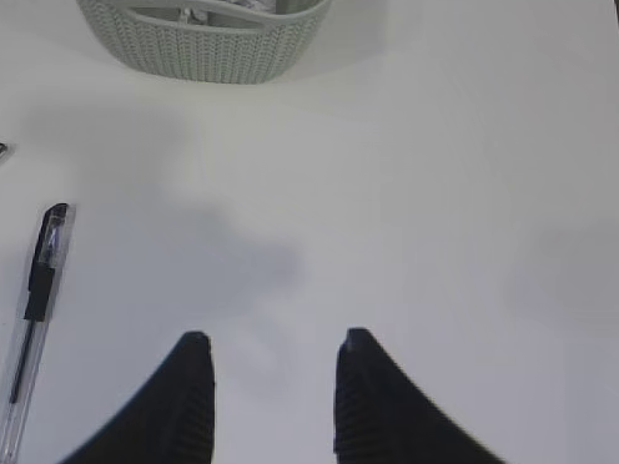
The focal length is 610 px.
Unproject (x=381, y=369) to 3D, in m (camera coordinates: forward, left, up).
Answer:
(0.100, -0.012, -0.022)

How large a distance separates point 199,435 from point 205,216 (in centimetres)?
27.7

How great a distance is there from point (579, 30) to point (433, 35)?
10.9 cm

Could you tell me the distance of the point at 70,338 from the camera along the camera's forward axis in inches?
13.10

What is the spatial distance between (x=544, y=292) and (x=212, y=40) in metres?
0.247

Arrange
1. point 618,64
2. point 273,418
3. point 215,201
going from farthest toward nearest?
point 618,64 > point 215,201 > point 273,418

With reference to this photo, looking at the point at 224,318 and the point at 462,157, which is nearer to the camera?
the point at 224,318

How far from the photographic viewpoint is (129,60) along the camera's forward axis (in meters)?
0.368

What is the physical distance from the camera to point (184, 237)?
360 mm

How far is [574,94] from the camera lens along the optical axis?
43.3cm

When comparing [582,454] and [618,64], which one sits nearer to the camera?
[582,454]

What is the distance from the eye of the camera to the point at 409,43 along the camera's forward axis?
0.425 metres

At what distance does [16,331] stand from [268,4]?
0.812 feet

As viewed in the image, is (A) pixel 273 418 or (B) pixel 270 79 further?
(B) pixel 270 79

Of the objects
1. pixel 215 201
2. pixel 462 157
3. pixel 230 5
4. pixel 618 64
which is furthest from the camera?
pixel 618 64

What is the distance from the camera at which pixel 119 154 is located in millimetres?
368

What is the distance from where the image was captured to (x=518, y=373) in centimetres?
36.7

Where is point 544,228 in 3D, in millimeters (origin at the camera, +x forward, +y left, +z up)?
(398, -148, 2)

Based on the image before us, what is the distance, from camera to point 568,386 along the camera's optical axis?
0.370m

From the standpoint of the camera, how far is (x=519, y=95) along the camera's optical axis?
16.77 inches

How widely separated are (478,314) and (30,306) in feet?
0.841

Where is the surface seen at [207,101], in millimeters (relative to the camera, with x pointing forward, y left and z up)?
(388, 65, 84)

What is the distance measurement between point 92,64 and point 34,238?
0.119 metres
